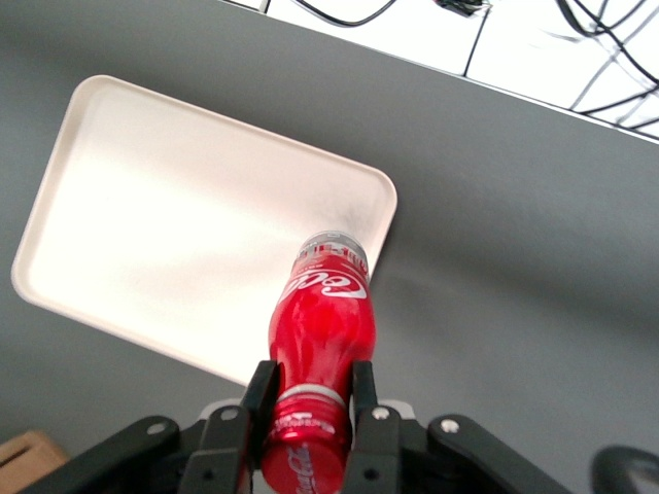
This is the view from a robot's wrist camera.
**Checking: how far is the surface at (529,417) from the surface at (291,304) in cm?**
My estimate is 38 cm.

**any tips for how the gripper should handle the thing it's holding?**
Keep a firm but gentle grip so the bottle doesn't slip or get crushed.

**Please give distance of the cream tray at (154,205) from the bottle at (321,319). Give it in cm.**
Estimated: 34 cm.

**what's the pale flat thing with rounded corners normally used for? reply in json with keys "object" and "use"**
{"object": "tray", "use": "holding or carrying items"}

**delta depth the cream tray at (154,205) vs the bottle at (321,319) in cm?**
Depth difference is 28 cm.

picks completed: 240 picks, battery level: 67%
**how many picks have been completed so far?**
240 picks have been completed so far.

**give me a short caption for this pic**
gripper holding a red bottle over a tray

